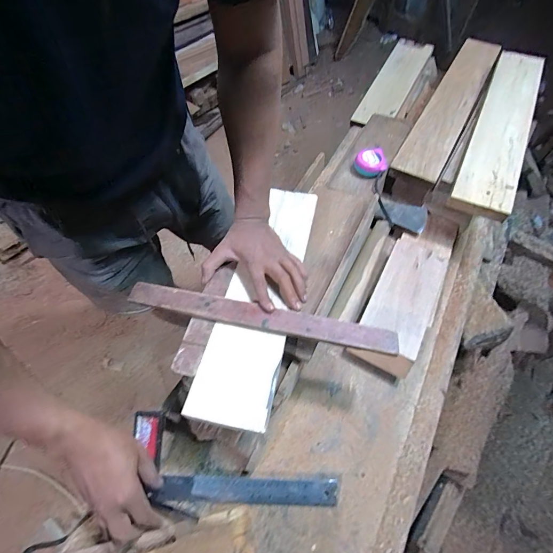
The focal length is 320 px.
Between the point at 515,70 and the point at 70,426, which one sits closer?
the point at 70,426

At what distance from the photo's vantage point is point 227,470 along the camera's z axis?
1.591 ft

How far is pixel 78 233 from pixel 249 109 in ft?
1.072

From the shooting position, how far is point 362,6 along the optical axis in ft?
7.199

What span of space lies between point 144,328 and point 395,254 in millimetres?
986

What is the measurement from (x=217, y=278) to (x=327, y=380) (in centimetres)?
26.2

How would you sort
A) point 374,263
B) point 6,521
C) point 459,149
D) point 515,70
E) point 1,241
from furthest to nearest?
point 1,241 > point 6,521 > point 515,70 > point 459,149 > point 374,263

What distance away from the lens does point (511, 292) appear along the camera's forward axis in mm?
1119

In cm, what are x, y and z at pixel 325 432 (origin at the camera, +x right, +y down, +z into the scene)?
(7.9, 25.2, 51.6)

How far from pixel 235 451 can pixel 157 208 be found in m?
0.421

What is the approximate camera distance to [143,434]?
1.551ft

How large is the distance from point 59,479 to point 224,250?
106.2 centimetres

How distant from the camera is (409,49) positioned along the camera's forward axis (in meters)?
0.977

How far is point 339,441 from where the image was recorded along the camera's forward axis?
509 millimetres

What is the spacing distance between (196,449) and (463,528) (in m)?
1.246

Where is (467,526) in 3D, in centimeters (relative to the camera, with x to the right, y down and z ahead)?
(70.7, 92.5, 118.2)

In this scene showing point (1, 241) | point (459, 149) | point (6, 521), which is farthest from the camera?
point (1, 241)

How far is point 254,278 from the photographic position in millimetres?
478

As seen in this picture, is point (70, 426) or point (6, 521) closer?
point (70, 426)

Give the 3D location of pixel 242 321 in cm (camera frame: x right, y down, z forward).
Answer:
(-4.9, 6.4, 45.6)

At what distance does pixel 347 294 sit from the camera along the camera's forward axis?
2.062ft

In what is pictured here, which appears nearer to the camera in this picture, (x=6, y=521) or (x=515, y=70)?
(x=515, y=70)

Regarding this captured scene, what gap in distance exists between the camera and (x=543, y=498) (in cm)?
118.7
